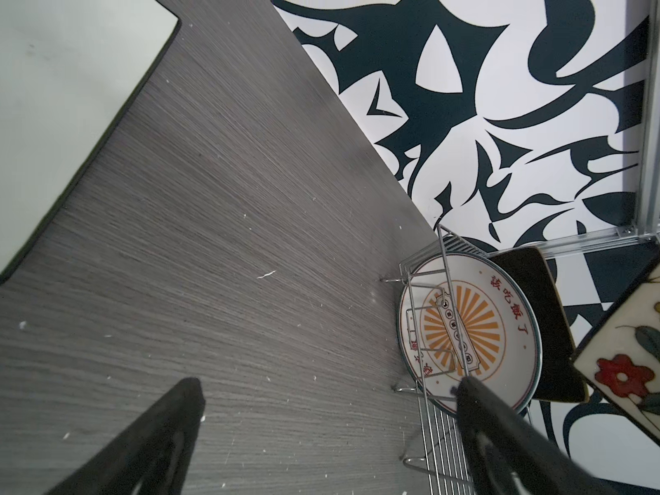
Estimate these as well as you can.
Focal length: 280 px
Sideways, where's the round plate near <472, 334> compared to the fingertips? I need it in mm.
From here, 196 mm right.
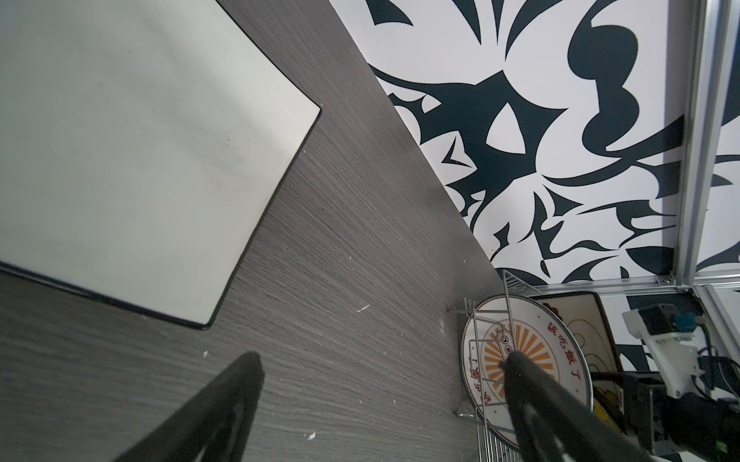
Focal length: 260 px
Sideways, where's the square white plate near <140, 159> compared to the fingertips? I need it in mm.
From here, 144 mm left.
